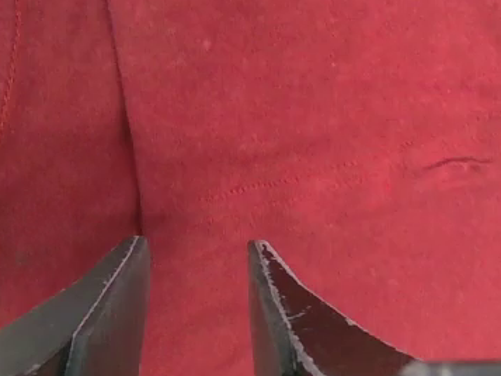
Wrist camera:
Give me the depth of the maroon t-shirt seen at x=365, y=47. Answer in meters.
roughly 0.187 metres
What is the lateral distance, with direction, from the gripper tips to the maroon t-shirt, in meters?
right 0.056 metres
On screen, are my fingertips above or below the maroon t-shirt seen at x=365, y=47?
below
